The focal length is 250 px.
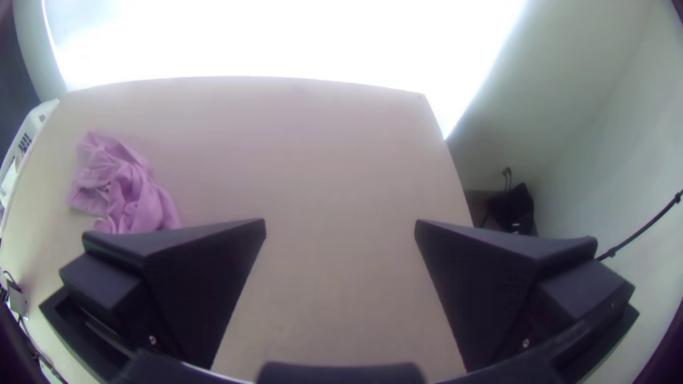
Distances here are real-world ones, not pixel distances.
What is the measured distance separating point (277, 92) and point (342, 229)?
0.322 metres

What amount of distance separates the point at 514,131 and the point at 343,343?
44.78 inches

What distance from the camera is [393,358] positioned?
0.749 ft

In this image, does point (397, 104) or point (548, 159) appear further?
point (548, 159)

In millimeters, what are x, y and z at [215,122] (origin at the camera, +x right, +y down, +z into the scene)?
(-240, -77, 415)

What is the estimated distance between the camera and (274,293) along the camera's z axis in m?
0.264

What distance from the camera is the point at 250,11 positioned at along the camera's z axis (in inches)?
22.53

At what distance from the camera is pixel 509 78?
0.722 meters

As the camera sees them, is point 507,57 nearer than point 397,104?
No

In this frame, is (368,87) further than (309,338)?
Yes

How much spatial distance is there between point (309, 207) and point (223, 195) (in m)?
0.132

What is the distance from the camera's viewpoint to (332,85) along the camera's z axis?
0.530 metres

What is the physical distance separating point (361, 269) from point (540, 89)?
3.324 feet

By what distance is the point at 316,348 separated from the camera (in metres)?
0.228

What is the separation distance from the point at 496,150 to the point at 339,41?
93.2 cm

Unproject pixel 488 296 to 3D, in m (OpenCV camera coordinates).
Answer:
(0.042, 0.039, 0.054)

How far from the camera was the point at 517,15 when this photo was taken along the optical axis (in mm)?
518

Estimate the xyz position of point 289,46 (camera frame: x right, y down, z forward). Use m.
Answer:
(-0.163, -0.358, 0.679)

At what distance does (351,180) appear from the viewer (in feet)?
1.266

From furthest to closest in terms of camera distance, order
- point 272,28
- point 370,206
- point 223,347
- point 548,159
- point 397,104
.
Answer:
point 548,159 → point 272,28 → point 397,104 → point 370,206 → point 223,347

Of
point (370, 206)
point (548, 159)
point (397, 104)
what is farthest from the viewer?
point (548, 159)

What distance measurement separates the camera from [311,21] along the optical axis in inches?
24.14

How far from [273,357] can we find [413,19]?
0.801 meters
